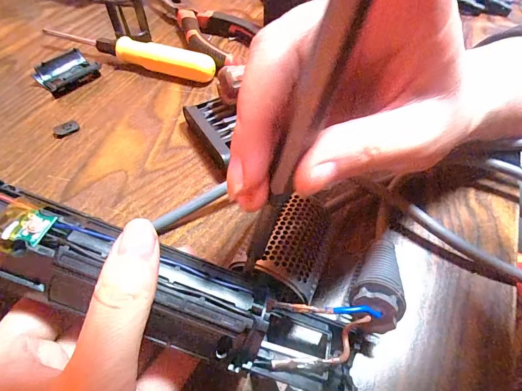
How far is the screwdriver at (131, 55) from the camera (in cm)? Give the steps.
Edges: (42, 30), (215, 71)
Physical span across the line of sight ≈ 14.7 cm
Span in the image = √((215 − 42)² + (71 − 30)²) = 178 px
Focal length ≈ 350 px
Depth = focal length × physical span / span in the image = 350 × 14.7 / 178 = 28.9 cm
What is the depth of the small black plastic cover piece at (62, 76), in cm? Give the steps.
Edges: (44, 88), (96, 62)
Physical span across the line of sight ≈ 4.7 cm
Span in the image = √((96 − 44)² + (88 − 62)²) = 58 px
Depth = focal length × physical span / span in the image = 350 × 4.7 / 58 = 28.4 cm
